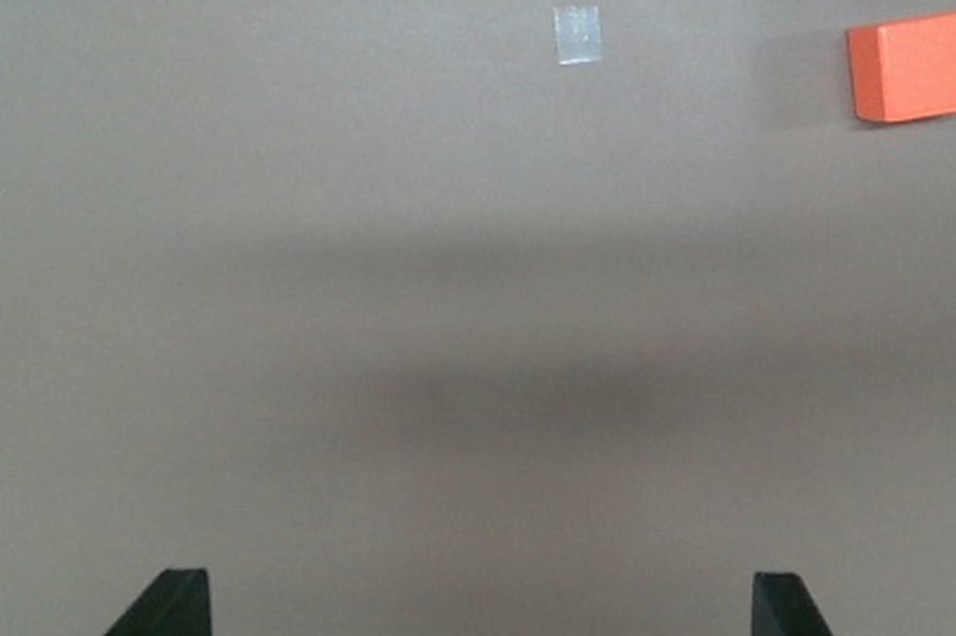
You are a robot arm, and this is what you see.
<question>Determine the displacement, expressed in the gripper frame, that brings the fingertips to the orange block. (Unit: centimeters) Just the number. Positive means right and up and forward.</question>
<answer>(19.9, 12.5, 31.1)</answer>
